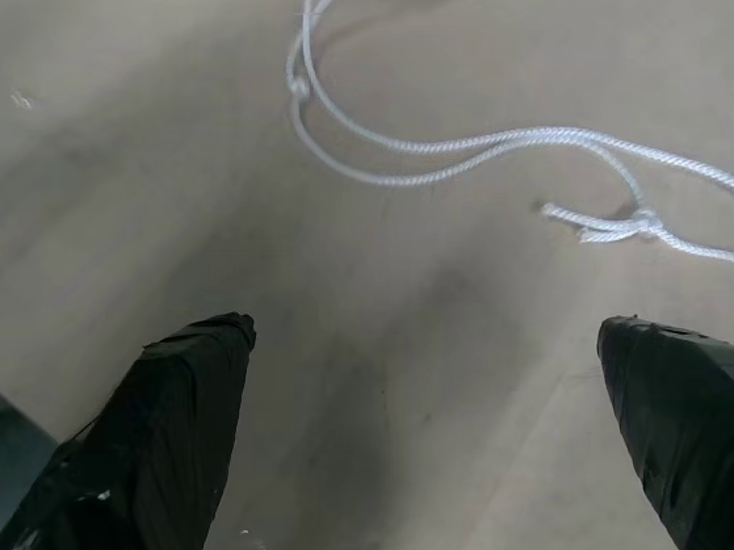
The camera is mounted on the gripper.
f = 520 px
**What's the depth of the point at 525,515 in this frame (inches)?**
roughly 4.7in

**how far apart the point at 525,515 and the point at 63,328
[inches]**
roughly 5.2in

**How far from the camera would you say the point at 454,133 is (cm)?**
roughly 17.2cm

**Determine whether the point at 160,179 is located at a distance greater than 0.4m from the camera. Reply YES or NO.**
NO

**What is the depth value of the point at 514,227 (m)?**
roughly 0.157m

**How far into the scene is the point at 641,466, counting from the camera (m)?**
roughly 0.084m

